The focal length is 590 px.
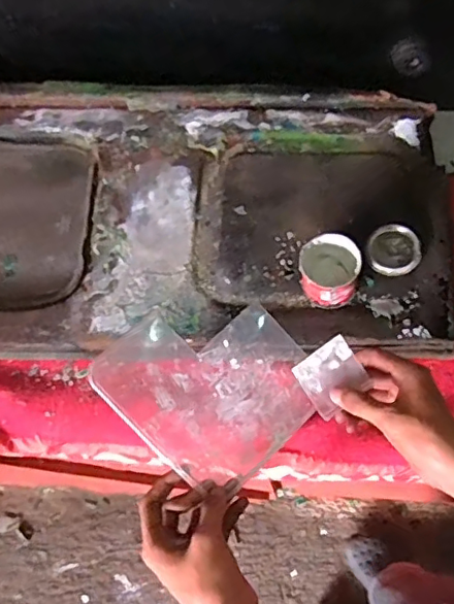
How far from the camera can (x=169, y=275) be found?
775 mm

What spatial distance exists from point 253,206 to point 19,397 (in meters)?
0.390

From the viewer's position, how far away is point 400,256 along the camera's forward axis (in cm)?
73.4

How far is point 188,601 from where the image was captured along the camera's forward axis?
439 millimetres

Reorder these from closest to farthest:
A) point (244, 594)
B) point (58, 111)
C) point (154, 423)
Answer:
point (244, 594) < point (154, 423) < point (58, 111)

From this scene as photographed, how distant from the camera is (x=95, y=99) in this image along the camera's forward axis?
0.883 m

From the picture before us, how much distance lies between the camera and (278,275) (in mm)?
760

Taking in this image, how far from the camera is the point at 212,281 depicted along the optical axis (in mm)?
766

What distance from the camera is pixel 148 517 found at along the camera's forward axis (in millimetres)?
495

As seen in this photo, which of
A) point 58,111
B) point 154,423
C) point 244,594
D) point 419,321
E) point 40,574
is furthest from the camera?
point 40,574

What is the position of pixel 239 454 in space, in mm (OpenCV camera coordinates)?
(12, 137, 521)

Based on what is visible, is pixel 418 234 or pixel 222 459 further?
pixel 418 234

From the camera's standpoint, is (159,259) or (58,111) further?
(58,111)

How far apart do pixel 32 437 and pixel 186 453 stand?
1.153ft

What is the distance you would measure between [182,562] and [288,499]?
943mm

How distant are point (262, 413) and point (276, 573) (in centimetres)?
91.9

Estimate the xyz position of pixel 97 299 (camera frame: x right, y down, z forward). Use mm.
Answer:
(-158, -1, 771)

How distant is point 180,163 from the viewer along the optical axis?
2.742 feet

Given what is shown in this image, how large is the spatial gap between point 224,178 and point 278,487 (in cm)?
80.3

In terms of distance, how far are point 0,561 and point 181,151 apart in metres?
1.050

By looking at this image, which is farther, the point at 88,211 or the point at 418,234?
the point at 88,211

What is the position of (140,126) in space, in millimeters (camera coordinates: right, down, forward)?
(-114, -241, 859)

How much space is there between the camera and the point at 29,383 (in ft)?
2.629
